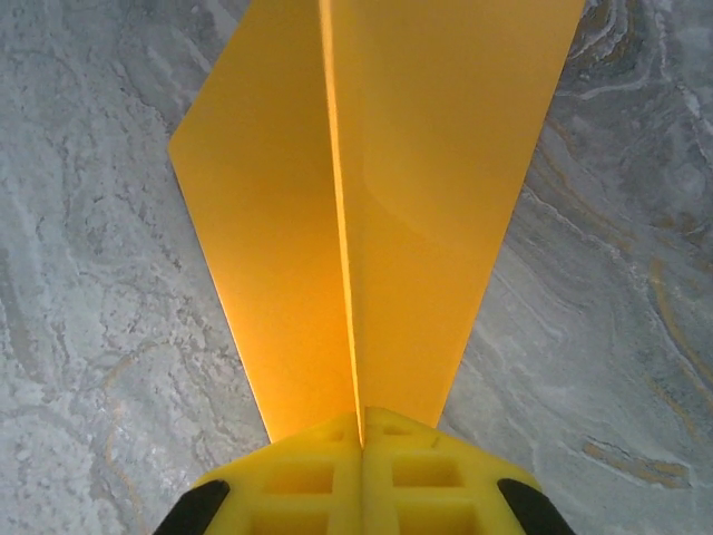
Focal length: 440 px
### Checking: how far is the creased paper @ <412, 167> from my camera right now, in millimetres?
roughly 117 mm

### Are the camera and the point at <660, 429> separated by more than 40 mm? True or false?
true

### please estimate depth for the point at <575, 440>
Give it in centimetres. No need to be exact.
roughly 10 cm

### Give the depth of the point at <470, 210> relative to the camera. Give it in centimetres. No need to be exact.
roughly 11 cm

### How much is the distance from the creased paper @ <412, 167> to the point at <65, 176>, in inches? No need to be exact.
roughly 4 in

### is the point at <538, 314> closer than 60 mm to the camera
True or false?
false

